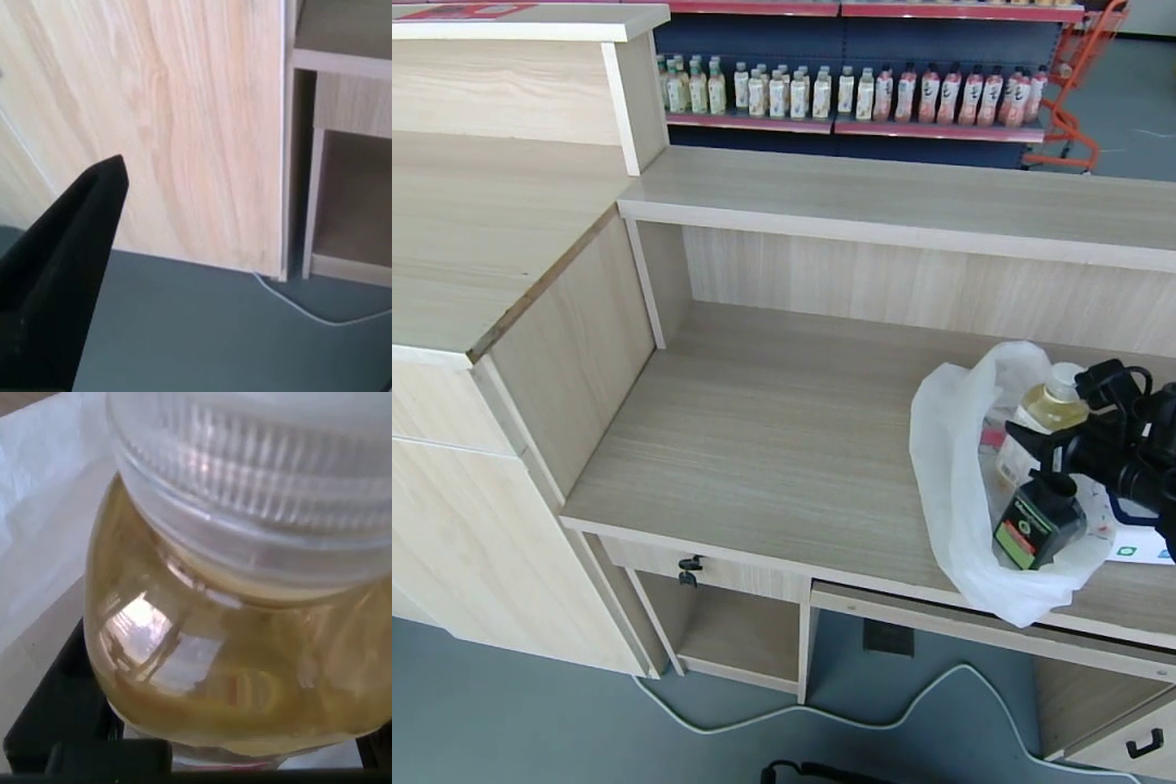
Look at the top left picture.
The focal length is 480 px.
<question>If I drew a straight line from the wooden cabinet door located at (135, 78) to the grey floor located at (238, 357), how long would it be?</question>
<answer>0.667 m.</answer>
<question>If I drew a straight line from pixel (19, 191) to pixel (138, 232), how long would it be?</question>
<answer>0.247 m.</answer>
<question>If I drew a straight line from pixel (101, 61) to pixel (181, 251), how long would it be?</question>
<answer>0.517 m.</answer>
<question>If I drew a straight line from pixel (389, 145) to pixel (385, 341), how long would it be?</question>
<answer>0.463 m.</answer>
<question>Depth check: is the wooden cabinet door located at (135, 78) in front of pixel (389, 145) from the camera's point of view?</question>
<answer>Yes.</answer>
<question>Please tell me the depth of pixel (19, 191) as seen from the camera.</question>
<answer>1.022 m.</answer>
